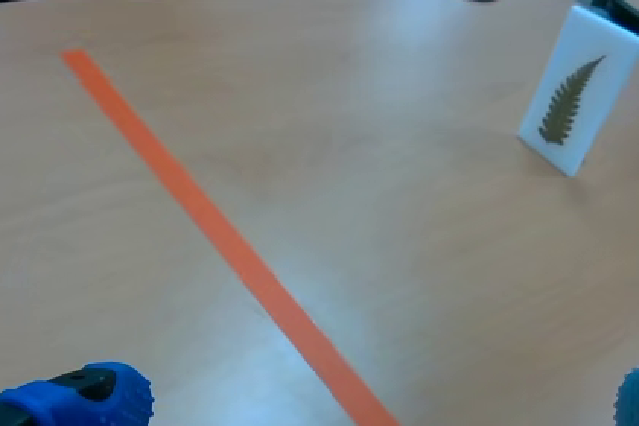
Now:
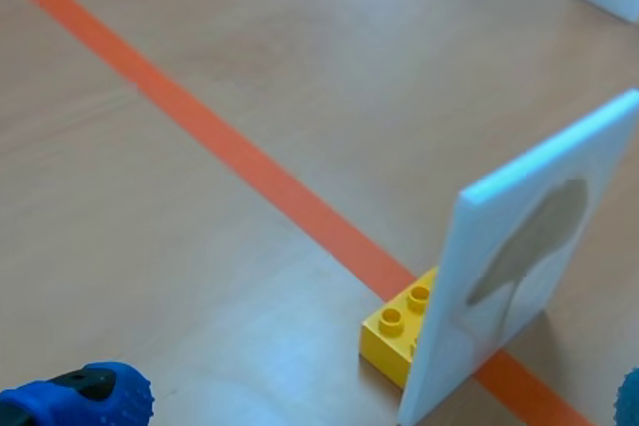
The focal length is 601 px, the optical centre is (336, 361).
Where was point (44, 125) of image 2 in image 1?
[85, 203]
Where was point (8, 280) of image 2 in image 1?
[39, 328]
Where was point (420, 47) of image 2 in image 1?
[394, 175]
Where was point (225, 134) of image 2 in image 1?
[226, 230]
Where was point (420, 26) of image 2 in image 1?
[398, 157]
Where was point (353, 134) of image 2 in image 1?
[326, 243]
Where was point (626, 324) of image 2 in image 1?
out of view
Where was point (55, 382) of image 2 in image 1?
on the gripper
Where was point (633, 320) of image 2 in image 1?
[514, 424]
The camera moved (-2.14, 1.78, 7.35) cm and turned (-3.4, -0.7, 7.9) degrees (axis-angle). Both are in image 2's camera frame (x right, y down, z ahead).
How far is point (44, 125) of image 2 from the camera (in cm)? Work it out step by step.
In image 1: (85, 203)
Lens distortion: small
With the camera's turn undone = (85, 203) rotated by (3.4, 0.7, -7.9) degrees = (68, 201)
Disparity in y = 201 - 125 = 76 px
Pixels from centre = 201 - 361 = -160 px
Depth = (focal length * move down - pixels from centre * move ahead) / disparity = (601 * 1.78 - (-160) * 7.35) / 76 = (1069.78 - (-1176)) / 76 = 2245.78 / 76 = 29.5 cm
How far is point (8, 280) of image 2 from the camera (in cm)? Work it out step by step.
In image 1: (39, 328)
Lens distortion: small
With the camera's turn undone = (39, 328) rotated by (3.4, 0.7, -7.9) degrees = (43, 333)
Disparity in y = 333 - 280 = 53 px
Pixels from centre = 333 - 361 = -28 px
Depth = (focal length * move down - pixels from centre * move ahead) / disparity = (601 * 1.78 - (-28) * 7.35) / 53 = (1069.78 - (-205.8)) / 53 = 1275.58 / 53 = 24.1 cm
